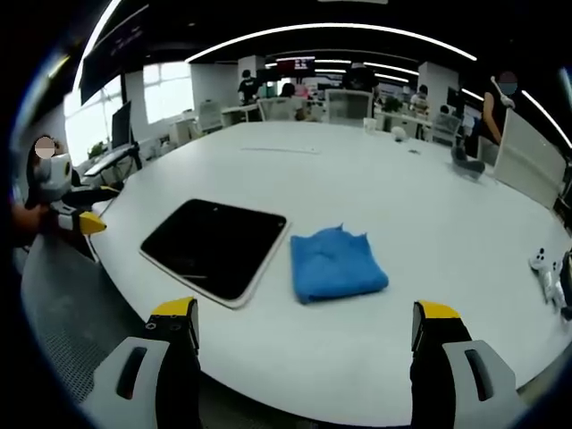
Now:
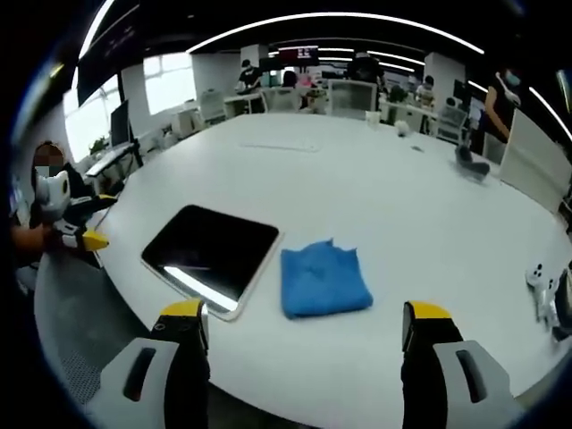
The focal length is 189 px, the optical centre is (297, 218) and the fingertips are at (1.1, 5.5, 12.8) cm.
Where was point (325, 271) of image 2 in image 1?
[337, 255]
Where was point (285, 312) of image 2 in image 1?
[297, 295]
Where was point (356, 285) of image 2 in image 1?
[369, 268]
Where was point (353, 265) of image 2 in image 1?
[364, 249]
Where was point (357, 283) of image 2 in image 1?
[370, 266]
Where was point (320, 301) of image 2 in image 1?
[334, 283]
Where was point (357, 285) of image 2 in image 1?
[370, 268]
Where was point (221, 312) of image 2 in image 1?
[227, 299]
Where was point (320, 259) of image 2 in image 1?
[331, 244]
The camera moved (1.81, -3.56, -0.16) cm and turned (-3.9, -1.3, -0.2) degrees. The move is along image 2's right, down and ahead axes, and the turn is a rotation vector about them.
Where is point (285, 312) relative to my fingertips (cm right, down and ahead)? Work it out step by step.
In image 1: (297, 295)
Lens distortion: too large to triangulate
Depth ≈ 18.8 cm
Right of the camera ≈ -1.3 cm
Down from the camera ≈ 10.3 cm
From the fingertips = (right, down, depth) - fingertips = (-1.3, 10.3, 18.8) - (1.1, 5.5, 12.8) = (-2.4, 4.8, 6.0) cm
Between the fingers? no
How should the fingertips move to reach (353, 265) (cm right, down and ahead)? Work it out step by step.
In image 1: (364, 249)
Lens distortion: small
Without the rotation = (364, 249) rotated by (3.9, 1.3, 0.2) degrees = (368, 236)
Parallax in y = 236 - 265 = -29 px
Pixels from centre = 236 - 218 = 18 px
Depth = (focal length · move down - pixels from centre · move ahead) / parallax = (189 · (-3.56) - 18 · (-0.16)) / (-29) = (-672.84 - (-2.88)) / (-29) = -669.96 / (-29) = 23.1 cm
Right of the camera ≈ 7.2 cm
Down from the camera ≈ 6.1 cm
From the fingertips = (right, down, depth) - fingertips = (7.2, 6.1, 23.1) - (1.1, 5.5, 12.8) = (6.1, 0.6, 10.3) cm
Between the fingers? no
